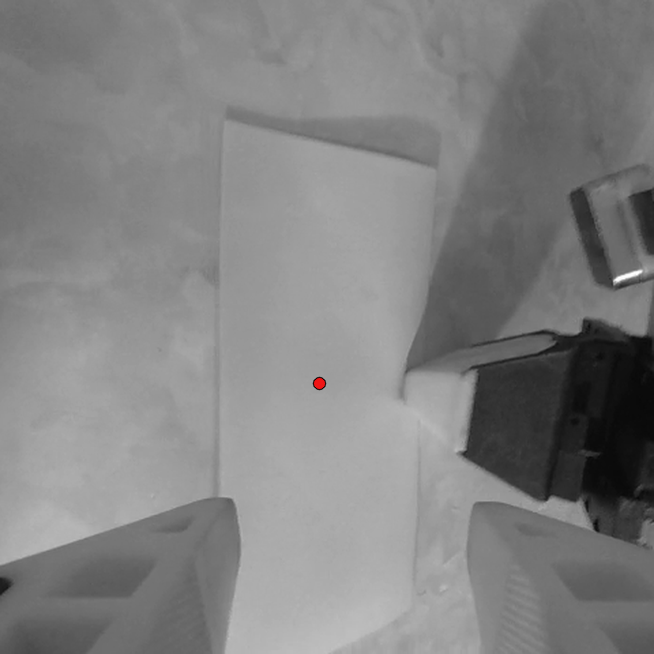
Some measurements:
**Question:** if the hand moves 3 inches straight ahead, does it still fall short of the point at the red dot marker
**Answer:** Yes

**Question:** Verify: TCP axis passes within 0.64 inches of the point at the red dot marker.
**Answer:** No

